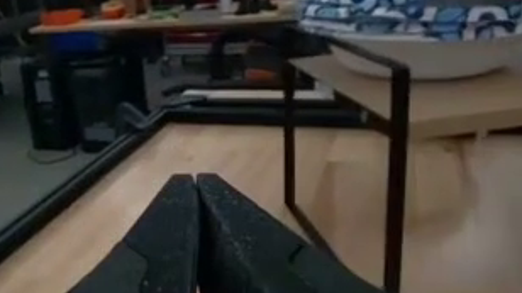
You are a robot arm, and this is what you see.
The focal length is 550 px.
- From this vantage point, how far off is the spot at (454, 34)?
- 367mm.
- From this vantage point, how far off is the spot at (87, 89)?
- 2986mm.
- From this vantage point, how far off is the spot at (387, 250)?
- 374mm.
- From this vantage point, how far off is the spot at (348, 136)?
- 750mm.
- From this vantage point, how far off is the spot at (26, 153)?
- 3095mm.
